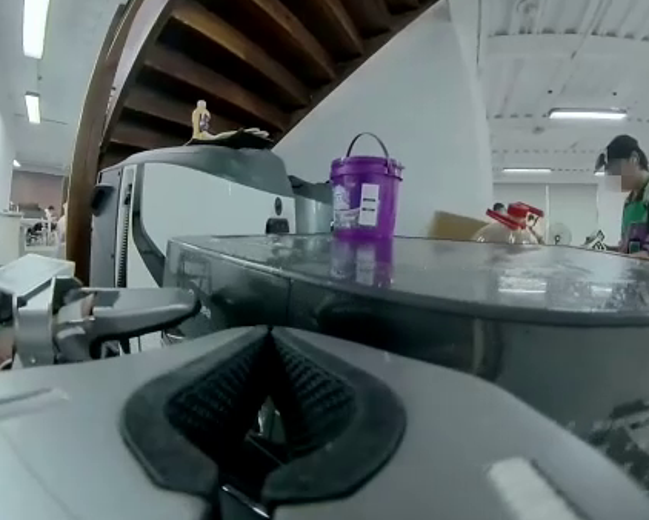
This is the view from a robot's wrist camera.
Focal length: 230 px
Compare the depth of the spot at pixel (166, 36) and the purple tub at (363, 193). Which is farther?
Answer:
The spot at pixel (166, 36)
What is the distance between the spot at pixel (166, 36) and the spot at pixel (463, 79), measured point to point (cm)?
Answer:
183.3 cm
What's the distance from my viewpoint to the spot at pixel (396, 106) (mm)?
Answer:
1387 mm
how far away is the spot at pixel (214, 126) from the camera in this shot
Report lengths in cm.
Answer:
132.1 cm
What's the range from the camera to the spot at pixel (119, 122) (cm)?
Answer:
88.3 cm
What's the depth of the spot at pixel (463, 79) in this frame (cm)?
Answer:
121.8 cm
